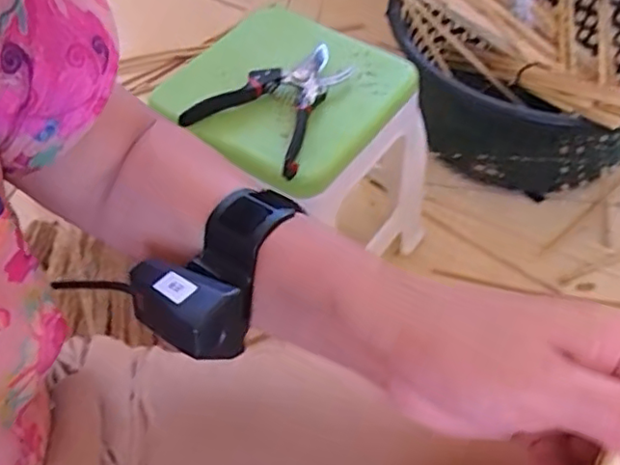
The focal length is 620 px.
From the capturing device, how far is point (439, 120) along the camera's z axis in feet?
3.541

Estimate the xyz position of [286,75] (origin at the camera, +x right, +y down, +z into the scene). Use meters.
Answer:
(-0.026, -0.177, 0.703)

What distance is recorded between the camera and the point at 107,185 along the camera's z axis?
35.1 centimetres

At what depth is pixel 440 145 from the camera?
1101 millimetres

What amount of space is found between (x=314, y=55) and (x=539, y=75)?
455mm

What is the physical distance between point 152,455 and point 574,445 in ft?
0.893

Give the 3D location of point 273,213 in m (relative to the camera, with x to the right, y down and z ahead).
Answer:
(-0.018, -0.009, 0.305)

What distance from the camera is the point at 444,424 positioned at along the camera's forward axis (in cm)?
24.6

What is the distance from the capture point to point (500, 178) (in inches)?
42.08

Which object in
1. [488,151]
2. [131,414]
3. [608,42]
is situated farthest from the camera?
[608,42]

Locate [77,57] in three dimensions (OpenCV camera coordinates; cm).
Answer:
(-10.6, -8.0, 28.1)

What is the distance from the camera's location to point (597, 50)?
3.947 ft

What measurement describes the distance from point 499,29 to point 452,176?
266 mm

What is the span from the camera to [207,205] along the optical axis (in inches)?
12.82

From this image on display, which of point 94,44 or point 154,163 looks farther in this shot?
point 154,163

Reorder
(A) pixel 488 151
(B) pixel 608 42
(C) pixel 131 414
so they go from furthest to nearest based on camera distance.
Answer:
1. (B) pixel 608 42
2. (A) pixel 488 151
3. (C) pixel 131 414

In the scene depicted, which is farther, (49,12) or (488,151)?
(488,151)

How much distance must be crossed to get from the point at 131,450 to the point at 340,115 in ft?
1.456

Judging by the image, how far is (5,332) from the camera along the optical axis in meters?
0.277

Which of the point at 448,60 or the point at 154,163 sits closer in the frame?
the point at 154,163

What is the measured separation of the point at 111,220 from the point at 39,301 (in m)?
0.060

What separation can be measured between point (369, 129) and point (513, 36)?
53.6cm

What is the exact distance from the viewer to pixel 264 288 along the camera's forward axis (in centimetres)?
29.4
